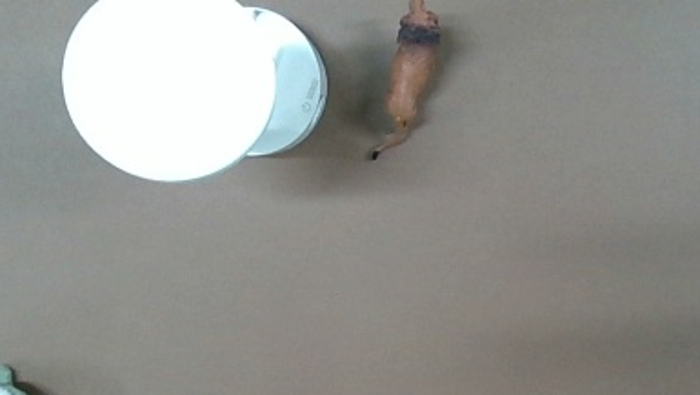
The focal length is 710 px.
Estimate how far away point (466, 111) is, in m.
0.602
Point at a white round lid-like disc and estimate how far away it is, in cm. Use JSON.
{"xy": [168, 73], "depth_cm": 38.8}
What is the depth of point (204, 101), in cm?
39.1
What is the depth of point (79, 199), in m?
0.626
